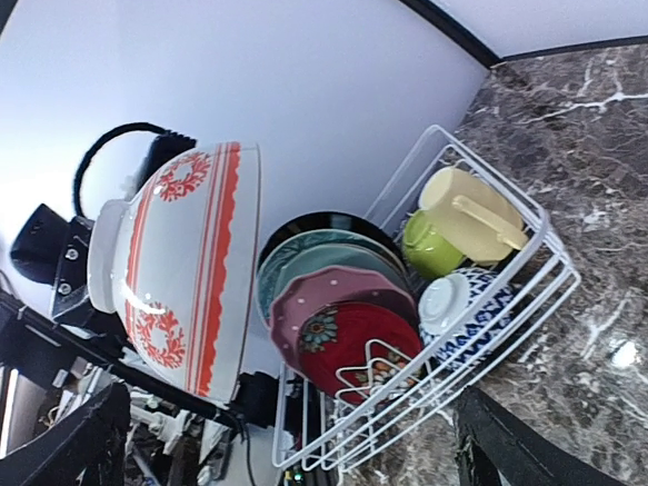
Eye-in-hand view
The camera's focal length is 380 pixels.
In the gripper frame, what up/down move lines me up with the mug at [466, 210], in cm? Down: 6 centimeters.
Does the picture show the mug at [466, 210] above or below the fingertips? Above.
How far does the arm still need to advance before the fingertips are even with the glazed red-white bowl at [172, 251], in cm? 4 centimeters.
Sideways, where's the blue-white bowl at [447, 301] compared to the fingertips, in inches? Right: 6 inches.
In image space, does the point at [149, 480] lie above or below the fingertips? Below.
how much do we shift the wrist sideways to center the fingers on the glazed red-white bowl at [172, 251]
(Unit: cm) Left: 4 centimeters.
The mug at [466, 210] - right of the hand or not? Yes.
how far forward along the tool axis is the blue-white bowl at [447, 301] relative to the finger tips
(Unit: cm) 22 centimeters.
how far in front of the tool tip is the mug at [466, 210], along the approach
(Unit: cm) 26 centimeters.
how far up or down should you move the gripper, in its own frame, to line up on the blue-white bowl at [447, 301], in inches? Down: 5 inches.
